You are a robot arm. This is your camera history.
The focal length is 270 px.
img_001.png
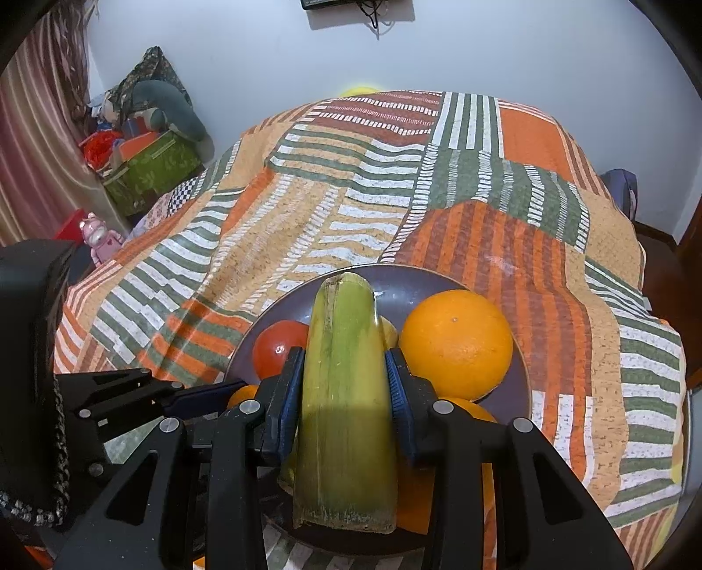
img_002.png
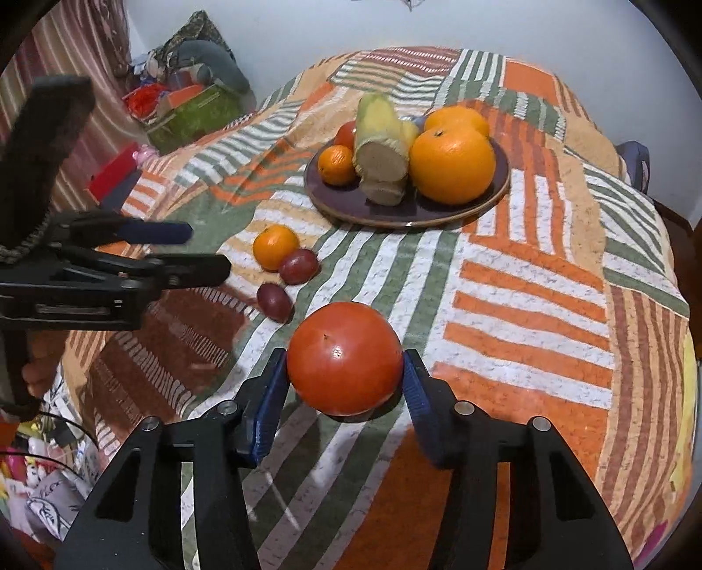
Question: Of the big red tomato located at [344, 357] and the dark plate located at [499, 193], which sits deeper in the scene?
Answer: The dark plate

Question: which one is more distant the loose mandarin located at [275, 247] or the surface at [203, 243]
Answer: The surface at [203, 243]

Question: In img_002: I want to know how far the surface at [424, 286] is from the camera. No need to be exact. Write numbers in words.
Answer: Fifteen centimetres

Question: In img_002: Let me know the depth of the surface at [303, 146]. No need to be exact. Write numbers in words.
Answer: Thirty-one centimetres

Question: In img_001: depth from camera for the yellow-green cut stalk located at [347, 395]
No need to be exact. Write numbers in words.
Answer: Eight centimetres

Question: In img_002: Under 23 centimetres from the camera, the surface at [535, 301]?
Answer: Yes

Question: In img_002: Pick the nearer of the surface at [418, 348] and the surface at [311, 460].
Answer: The surface at [311, 460]

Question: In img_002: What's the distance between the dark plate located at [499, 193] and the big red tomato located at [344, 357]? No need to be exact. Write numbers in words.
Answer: Seventeen centimetres

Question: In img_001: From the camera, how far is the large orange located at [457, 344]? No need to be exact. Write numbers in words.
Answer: Twelve centimetres

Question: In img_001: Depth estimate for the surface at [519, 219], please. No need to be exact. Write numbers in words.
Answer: Twenty-two centimetres

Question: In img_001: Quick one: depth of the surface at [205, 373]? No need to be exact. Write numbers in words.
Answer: Eighteen centimetres

